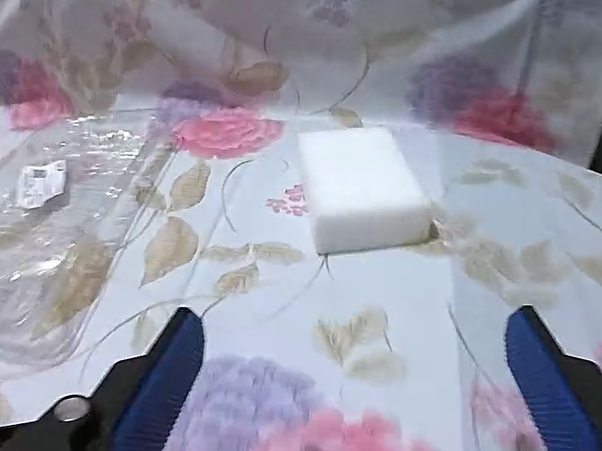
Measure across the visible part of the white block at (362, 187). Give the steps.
Real span ≈ 6.9 cm
Opposite edges: (306, 195), (416, 180)
Span in the image = √((416 - 306)² + (195 - 180)²) = 111 px
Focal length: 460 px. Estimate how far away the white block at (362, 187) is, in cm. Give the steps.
Distance = focal length · real span / span in the image = 460 · 6.9 / 111 = 28.6 cm
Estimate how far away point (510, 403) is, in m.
0.187
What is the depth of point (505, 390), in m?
0.193
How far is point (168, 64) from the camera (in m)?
0.409
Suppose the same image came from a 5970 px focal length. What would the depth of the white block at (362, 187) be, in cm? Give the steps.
Distance = focal length · real span / span in the image = 5970 · 6.9 / 111 = 371.1 cm
